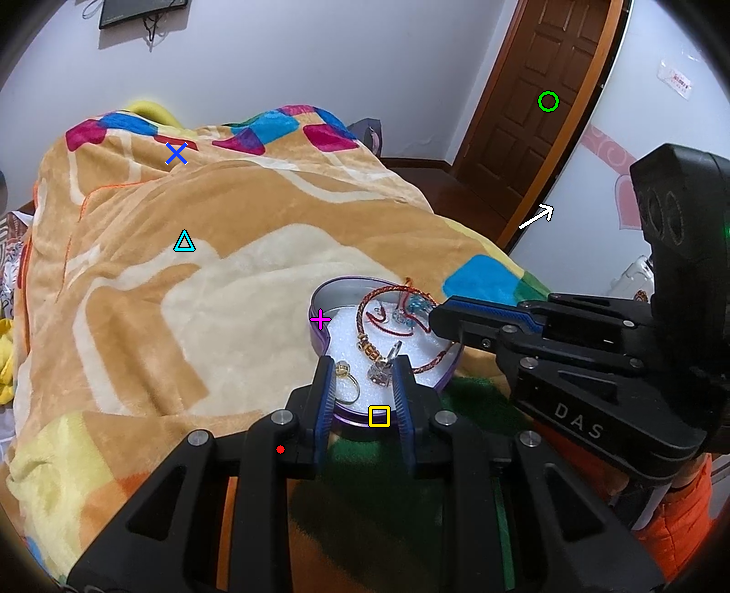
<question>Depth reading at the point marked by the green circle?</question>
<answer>1.142 m</answer>
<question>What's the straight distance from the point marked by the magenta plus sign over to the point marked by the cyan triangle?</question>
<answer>0.143 m</answer>
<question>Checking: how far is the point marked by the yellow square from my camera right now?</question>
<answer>0.127 m</answer>
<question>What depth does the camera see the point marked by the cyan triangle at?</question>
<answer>0.198 m</answer>
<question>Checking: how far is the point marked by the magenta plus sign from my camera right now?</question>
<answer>0.164 m</answer>
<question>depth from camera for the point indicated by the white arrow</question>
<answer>0.944 m</answer>
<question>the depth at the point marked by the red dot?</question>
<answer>0.067 m</answer>
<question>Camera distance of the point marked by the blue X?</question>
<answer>0.345 m</answer>
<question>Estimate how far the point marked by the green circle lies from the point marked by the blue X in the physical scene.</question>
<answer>1.907 m</answer>
